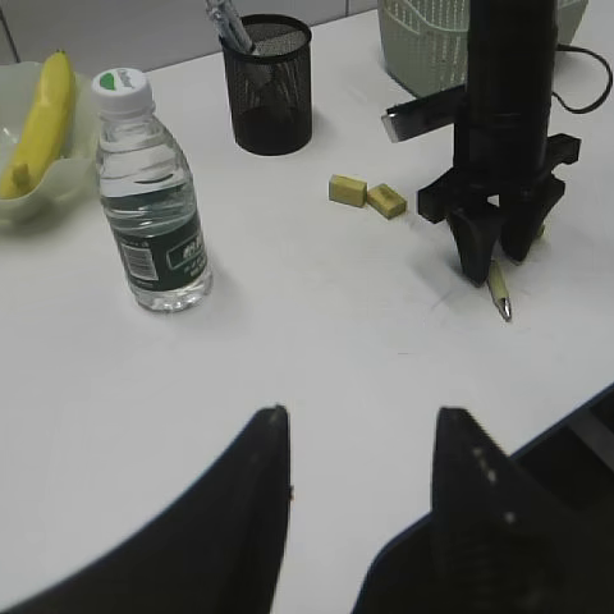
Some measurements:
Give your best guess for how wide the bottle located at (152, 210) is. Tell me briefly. The bottle located at (152, 210): about 5.8cm.
